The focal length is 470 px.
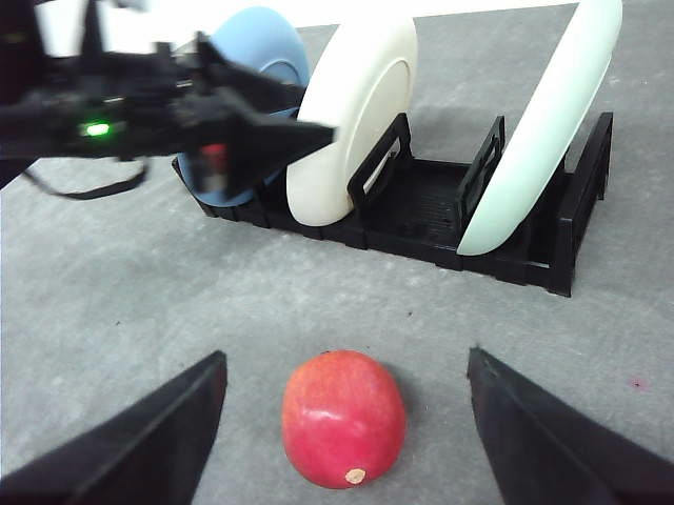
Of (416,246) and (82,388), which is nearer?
(416,246)

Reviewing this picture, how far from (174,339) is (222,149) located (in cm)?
21.3

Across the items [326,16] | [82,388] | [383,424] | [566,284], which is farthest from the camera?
[326,16]

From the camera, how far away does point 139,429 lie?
0.09 m

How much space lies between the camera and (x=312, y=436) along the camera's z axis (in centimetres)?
26.7

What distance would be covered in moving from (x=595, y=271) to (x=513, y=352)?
0.09m

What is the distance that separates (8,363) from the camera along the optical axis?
1.593ft

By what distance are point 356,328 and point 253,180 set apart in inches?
5.65

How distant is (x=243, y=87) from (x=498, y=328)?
259 mm

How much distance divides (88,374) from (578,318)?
41.8 cm

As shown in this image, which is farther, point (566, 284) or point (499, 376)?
point (566, 284)

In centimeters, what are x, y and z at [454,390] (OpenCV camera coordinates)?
(7.4, 9.5, 32.5)

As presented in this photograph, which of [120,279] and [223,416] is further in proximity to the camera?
[120,279]

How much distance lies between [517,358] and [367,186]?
0.636 ft

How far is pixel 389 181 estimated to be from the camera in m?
0.46

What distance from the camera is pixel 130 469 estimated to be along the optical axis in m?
0.08

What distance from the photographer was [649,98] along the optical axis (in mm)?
456

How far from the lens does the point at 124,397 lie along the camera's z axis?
411mm

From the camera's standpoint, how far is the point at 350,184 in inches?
15.14

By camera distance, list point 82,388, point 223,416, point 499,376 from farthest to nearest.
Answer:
1. point 82,388
2. point 223,416
3. point 499,376

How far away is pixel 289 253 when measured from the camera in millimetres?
467

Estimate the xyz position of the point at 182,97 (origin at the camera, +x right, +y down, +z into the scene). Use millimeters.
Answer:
(-100, -95, 293)

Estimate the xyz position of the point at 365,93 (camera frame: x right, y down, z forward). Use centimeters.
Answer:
(1.4, -11.2, 33.8)
